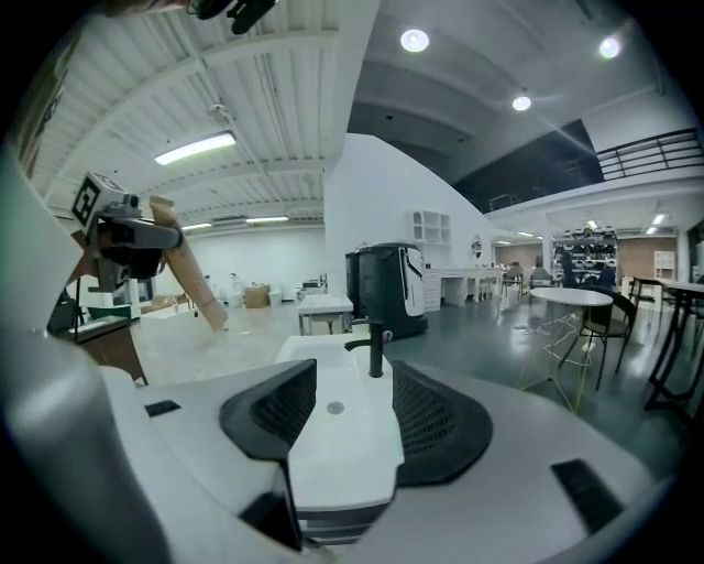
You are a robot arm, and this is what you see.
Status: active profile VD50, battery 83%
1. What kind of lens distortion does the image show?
Wide-angle fisheye distortion
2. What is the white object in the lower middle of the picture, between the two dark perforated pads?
It is a white sink basin with a black faucet.
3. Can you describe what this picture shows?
A fisheye view of a large indoor space with white walls, a white sink with a black faucet in front, a robot arm at left, and tables and chairs at right.
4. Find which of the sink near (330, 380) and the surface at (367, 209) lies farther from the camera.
surface at (367, 209)
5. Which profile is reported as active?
VD50
